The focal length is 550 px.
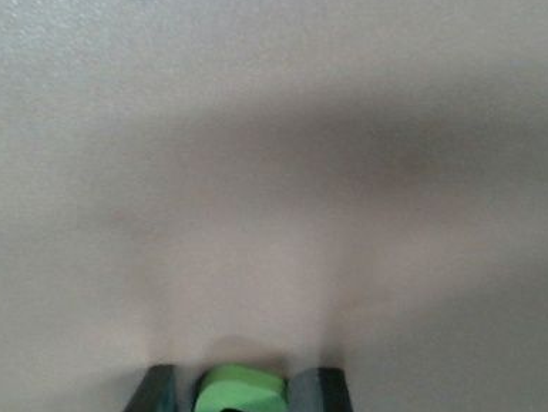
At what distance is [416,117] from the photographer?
0.14 meters

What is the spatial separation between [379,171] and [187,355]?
0.240 feet

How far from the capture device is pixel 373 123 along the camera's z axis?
0.14 metres

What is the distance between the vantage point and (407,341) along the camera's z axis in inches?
5.99

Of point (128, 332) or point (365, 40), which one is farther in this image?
point (128, 332)

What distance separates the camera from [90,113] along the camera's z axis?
13.7 centimetres

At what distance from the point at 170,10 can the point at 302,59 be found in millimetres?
33

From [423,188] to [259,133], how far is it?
0.04 metres

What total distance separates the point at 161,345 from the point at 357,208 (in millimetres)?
66

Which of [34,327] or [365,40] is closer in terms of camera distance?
[365,40]

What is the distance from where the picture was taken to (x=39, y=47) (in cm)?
13.3

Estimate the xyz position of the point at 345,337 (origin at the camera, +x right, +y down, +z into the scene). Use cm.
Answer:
(2.0, 3.6, 15.2)

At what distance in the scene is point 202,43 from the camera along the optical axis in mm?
132

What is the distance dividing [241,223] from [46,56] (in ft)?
0.21

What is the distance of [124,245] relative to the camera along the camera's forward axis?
14.6 cm

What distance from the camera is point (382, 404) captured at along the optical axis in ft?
0.52

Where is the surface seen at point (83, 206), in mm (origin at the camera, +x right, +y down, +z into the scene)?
(-49, 0, 144)

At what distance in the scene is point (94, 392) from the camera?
0.16 metres

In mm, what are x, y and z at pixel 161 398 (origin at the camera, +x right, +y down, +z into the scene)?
(-29, 50, 143)

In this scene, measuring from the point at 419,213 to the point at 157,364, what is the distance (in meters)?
0.08
